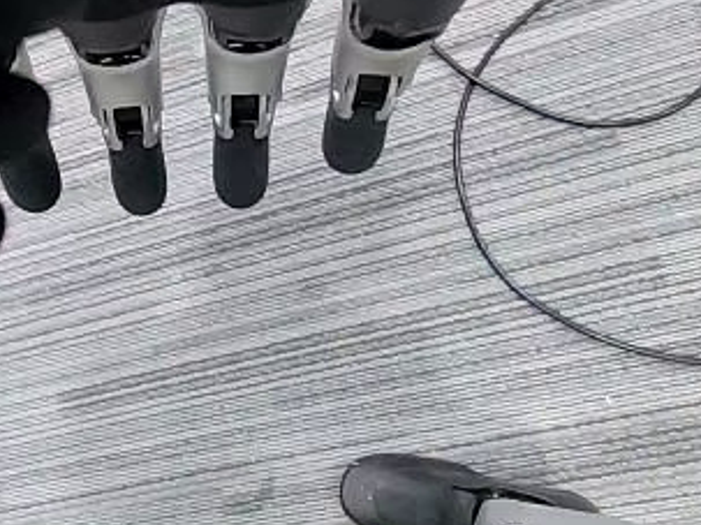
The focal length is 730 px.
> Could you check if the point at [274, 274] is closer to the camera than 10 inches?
no
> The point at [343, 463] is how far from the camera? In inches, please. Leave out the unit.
25.3
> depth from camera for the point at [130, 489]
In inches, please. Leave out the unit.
25.6
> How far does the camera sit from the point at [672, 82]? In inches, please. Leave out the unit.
27.0
